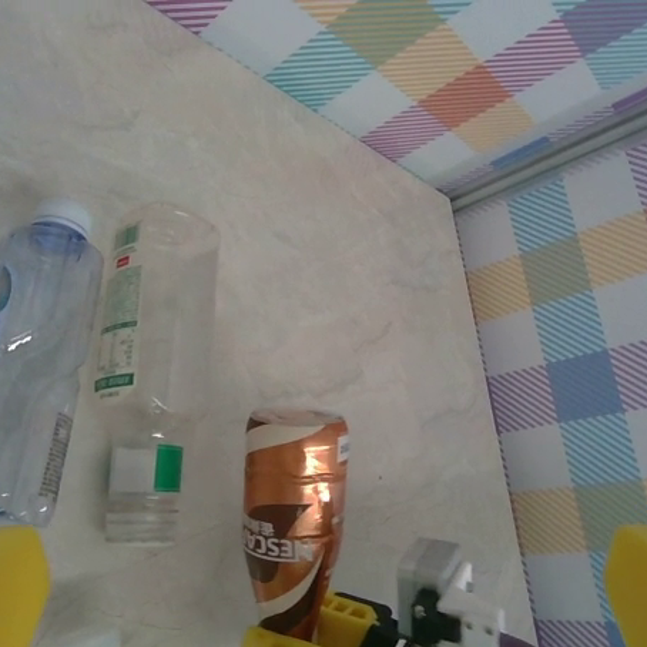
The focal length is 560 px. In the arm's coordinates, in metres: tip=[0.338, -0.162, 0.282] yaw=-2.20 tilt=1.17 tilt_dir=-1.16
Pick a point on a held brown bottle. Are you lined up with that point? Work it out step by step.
Held brown bottle: at (294, 520)
Spot straight below the gripper: left of the picture
Error right in the picture ≈ 0.146 m
Error up in the picture ≈ 0.039 m
Picture right, in the arm's axes = (cos(yaw), sin(yaw)) = (cos(-2.20), sin(-2.20)) = (-0.589, -0.808)
Picture up, in the arm's axes = (-sin(yaw), cos(yaw)) = (0.808, -0.589)
Move = error right × picture right + error up × picture up = 0.146 × (-0.589, -0.808) + 0.039 × (0.808, -0.589) = (-0.054, -0.141) m
New position = tip + move = (0.338, -0.162) + (-0.054, -0.141) = (0.284, -0.303) m
Length of the move = √((-0.054)² + (-0.141)²) = 0.151 m
Lined up (within 0.02 m)? 0.151 ≥ 0.02, so no
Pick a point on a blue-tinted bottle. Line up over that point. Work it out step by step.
Blue-tinted bottle: at (17, 386)
Spot straight below the gripper: left of the picture
Error right in the picture ≈ 0.020 m
Error up in the picture ≈ 0.093 m
Picture right, in the arm's axes = (cos(yaw), sin(yaw)) = (cos(-2.20), sin(-2.20)) = (-0.589, -0.808)
Picture up, in the arm's axes = (-sin(yaw), cos(yaw)) = (0.808, -0.589)
Move = error right × picture right + error up × picture up = 0.020 × (-0.589, -0.808) + 0.093 × (0.808, -0.589) = (0.063, -0.071) m
New position = tip + move = (0.338, -0.162) + (0.063, -0.071) = (0.401, -0.233) m
Length of the move = √(0.063² + (-0.071)²) = 0.095 m
Lined up before moving (within 0.02 m)? 0.095 ≥ 0.02, so no
